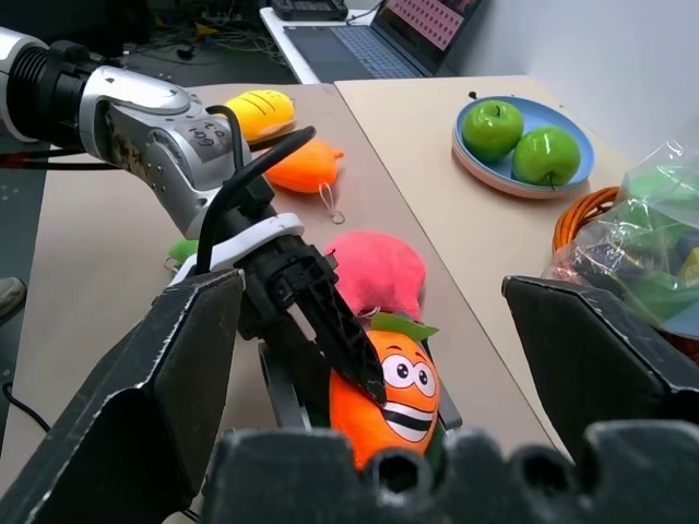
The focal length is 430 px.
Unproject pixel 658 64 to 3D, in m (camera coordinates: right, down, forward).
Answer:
(0.423, -0.262, 0.575)

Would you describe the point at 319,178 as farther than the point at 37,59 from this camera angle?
Yes

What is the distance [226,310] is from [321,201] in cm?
39.8

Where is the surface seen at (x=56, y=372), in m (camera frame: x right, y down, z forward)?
(-0.213, 0.084, 0.314)

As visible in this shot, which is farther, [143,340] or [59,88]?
[59,88]

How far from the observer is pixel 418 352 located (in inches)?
10.12

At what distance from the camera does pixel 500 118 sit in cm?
51.9

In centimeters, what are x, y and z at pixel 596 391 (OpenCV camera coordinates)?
(4.2, 2.2, 7.1)

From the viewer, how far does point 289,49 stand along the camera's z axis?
3.215 ft

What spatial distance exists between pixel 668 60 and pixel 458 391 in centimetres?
54.4

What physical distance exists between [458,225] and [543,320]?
410 mm

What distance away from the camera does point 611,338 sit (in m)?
0.07

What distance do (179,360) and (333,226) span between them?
394mm

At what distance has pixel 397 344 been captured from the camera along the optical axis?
9.84 inches

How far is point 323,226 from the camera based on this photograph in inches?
17.86

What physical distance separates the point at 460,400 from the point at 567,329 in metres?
0.28

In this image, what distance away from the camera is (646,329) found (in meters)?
0.07

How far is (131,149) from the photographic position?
251mm

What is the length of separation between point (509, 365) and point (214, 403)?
1.111ft

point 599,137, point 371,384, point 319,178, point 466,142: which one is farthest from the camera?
point 599,137

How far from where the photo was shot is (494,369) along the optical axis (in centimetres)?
36.4

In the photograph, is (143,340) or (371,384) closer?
(143,340)

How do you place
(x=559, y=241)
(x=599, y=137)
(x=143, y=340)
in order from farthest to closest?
1. (x=599, y=137)
2. (x=559, y=241)
3. (x=143, y=340)
